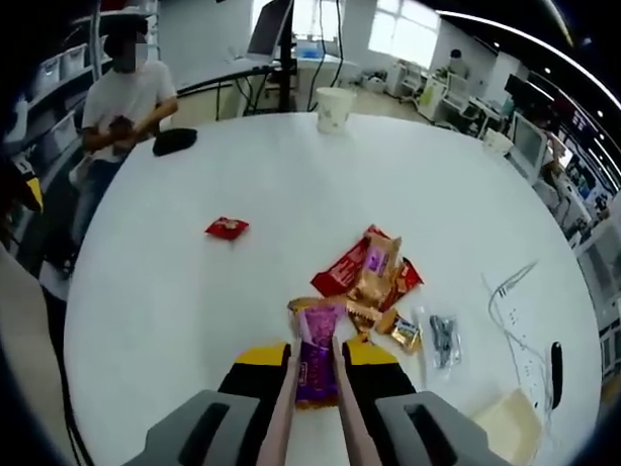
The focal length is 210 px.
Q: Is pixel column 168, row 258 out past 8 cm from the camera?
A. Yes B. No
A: A
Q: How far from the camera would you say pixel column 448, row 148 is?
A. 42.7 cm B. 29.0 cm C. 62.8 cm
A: A
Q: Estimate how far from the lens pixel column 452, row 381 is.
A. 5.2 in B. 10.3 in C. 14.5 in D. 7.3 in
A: A
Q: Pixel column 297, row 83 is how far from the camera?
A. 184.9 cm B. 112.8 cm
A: A
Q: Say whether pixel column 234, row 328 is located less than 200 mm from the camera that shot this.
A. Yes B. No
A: A
